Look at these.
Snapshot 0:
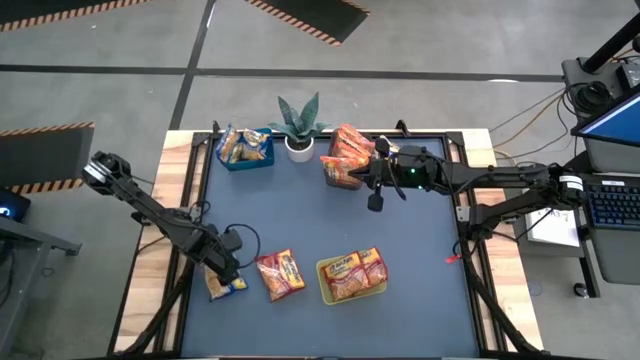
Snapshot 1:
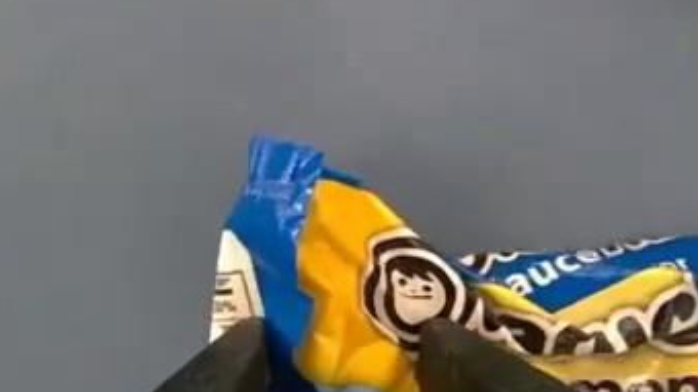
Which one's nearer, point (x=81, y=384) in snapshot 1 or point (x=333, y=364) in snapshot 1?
Point (x=333, y=364) in snapshot 1, I think.
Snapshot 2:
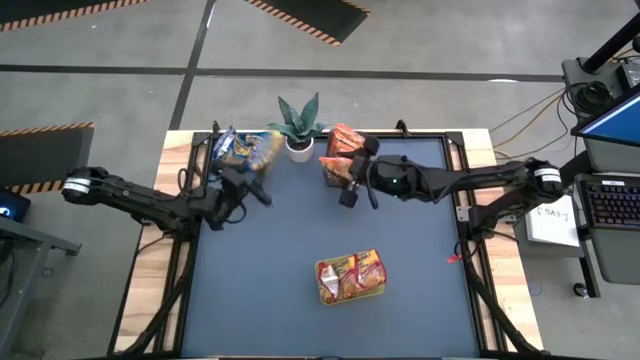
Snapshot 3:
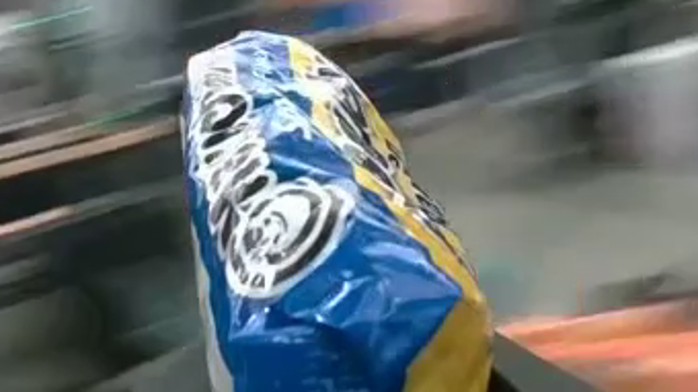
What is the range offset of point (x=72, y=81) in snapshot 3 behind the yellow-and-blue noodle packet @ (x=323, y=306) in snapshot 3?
Point (x=72, y=81) in snapshot 3 sits 307 centimeters further back.
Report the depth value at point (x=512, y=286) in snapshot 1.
The camera is 11 centimeters from point (x=512, y=286) in snapshot 1.
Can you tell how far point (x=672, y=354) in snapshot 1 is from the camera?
About 10 centimeters.
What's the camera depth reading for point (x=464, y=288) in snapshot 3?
Somewhere near 7 centimeters.
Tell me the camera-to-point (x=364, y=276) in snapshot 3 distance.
7 centimeters or so.
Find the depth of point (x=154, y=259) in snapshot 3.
It's about 256 centimeters away.
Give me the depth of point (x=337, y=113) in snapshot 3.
The camera is 10 centimeters from point (x=337, y=113) in snapshot 3.
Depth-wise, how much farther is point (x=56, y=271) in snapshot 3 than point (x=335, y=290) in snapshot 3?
I'd say 240 centimeters.
